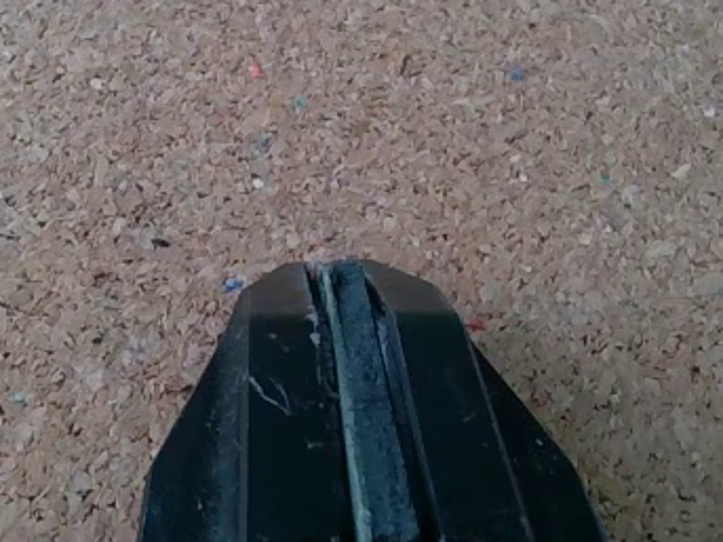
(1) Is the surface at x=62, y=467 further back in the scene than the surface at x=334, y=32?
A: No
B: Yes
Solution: A
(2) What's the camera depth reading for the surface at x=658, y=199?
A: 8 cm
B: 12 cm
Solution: B
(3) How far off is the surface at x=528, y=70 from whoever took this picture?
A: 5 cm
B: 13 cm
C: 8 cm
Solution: B
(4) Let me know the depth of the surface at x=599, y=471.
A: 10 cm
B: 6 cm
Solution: A
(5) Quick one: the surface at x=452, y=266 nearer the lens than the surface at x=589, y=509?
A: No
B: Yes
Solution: A
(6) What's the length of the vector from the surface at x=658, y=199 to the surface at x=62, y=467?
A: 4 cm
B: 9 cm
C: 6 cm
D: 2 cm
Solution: B
